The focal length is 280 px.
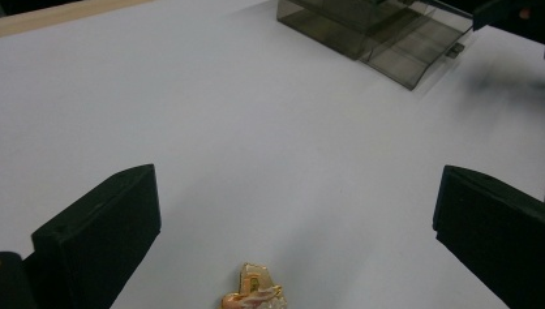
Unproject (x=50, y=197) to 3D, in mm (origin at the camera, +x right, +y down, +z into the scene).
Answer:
(-154, 30, 193)

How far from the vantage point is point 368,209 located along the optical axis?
218 mm

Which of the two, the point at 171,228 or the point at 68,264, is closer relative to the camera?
the point at 68,264

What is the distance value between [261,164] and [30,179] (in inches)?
6.59

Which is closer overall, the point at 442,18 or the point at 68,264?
the point at 68,264

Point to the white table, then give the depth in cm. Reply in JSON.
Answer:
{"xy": [256, 129], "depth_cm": 25.8}

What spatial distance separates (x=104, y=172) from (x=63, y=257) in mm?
178

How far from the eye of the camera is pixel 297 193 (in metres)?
0.220

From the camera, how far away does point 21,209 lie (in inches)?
7.31

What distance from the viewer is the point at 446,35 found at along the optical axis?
436 millimetres

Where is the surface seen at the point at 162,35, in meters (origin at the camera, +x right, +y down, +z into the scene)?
(-0.133, -0.143, 0.340)

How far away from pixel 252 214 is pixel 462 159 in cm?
20.7

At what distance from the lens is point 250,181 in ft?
0.727

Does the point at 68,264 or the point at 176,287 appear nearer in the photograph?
the point at 68,264

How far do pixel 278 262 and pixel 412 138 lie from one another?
7.20 inches

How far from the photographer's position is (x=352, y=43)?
0.344 metres

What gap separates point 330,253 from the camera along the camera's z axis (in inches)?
7.56

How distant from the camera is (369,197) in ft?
0.740

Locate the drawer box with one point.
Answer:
(380,31)
